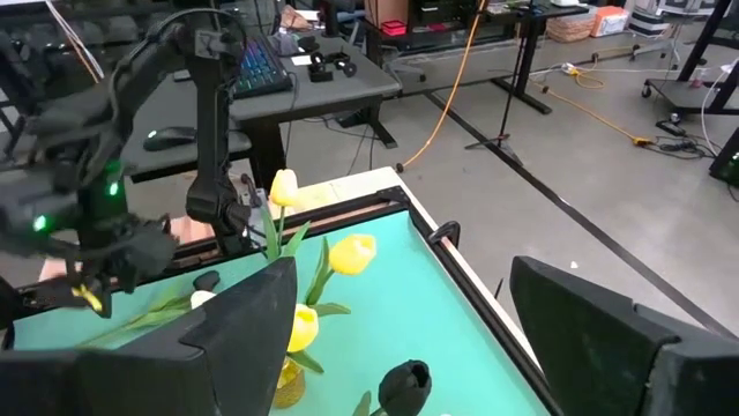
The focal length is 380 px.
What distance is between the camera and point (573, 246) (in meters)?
1.894

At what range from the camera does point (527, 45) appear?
2925mm

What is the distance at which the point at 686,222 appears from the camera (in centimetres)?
201.5

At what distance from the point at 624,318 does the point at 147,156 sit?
41.56 inches

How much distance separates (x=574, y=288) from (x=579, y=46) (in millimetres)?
4927

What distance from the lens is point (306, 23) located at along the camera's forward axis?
8.472ft

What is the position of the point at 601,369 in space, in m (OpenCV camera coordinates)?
(0.043, 0.031, 0.071)

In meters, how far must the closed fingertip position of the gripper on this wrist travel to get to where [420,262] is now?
0.626

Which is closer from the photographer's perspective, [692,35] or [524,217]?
[524,217]

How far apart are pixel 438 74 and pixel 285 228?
315.0 centimetres

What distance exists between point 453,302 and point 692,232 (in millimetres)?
2001

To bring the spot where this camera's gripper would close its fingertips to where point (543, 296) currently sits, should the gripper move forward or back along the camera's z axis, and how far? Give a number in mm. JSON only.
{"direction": "back", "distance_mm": 20}

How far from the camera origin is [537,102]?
3063 mm

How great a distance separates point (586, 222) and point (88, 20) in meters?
3.485

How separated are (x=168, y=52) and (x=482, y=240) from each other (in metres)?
1.696

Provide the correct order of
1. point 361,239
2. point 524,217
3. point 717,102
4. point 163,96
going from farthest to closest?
point 717,102 > point 524,217 > point 163,96 > point 361,239

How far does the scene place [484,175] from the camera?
93.20 inches

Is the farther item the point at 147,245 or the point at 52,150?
the point at 147,245

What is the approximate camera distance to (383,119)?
2.925m

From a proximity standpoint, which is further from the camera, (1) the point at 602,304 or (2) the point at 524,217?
(2) the point at 524,217

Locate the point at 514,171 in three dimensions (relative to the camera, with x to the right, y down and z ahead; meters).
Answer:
(0.874, -0.228, 2.385)

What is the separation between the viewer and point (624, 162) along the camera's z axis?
8.072 feet

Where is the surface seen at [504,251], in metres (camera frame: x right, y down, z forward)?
(0.637, 0.220, 1.881)

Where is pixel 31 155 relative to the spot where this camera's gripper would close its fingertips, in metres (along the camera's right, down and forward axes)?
(-0.383, -0.074, 0.291)

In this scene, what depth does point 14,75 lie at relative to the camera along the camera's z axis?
2699 mm

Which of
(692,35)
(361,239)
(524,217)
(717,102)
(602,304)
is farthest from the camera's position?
(692,35)

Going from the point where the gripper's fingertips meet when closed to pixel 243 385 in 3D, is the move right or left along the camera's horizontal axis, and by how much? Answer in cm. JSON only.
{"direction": "left", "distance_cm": 3.6}
